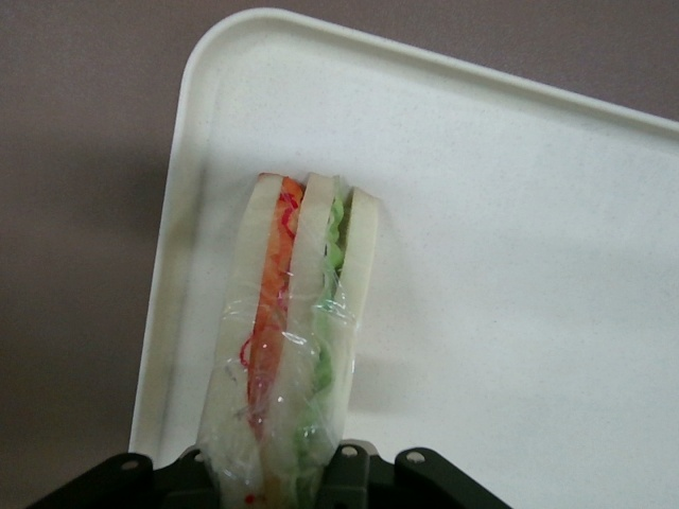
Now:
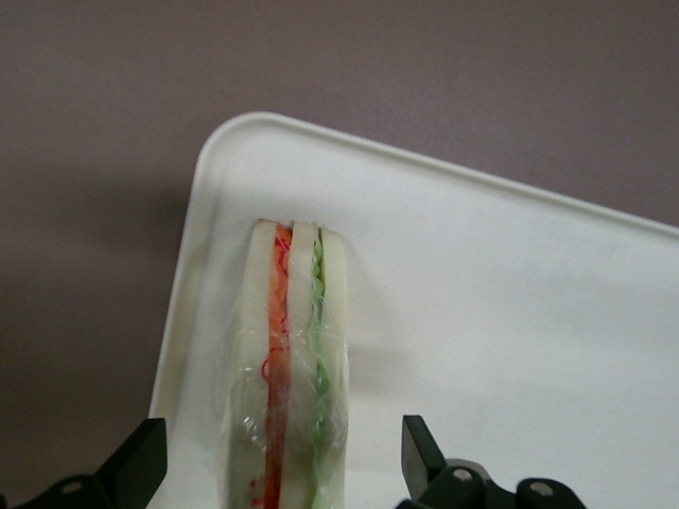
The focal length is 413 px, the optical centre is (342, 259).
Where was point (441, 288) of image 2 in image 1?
[497, 247]
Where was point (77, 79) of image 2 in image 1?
out of view
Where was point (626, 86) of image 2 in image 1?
out of view
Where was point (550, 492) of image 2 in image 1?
on the gripper
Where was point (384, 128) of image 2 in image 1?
[428, 32]
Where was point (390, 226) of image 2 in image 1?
[434, 166]
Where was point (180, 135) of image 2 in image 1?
[159, 44]
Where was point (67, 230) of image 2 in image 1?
[21, 174]
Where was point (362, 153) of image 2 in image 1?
[398, 66]
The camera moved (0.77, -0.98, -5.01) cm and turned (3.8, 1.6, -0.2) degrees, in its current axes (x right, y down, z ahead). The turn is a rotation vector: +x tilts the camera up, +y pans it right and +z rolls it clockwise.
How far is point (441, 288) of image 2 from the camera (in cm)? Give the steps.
Same point in image 1: (497, 247)
Lens distortion: small
With the camera's turn undone = (497, 247) rotated by (-3.8, -1.6, 0.2) degrees = (484, 275)
Disparity in x = 484 - 441 = 43 px
Pixels from centre = 484 - 342 = 142 px
Depth = (focal length * move right - pixels from centre * move ahead) / disparity = (413 * 0.77 - 142 * (-5.01)) / 43 = (318.01 - (-711.42)) / 43 = 1029.43 / 43 = 23.9 cm
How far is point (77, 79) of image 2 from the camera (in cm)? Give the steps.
Same point in image 1: out of view, so can't triangulate
Depth by eye: about 21.2 cm
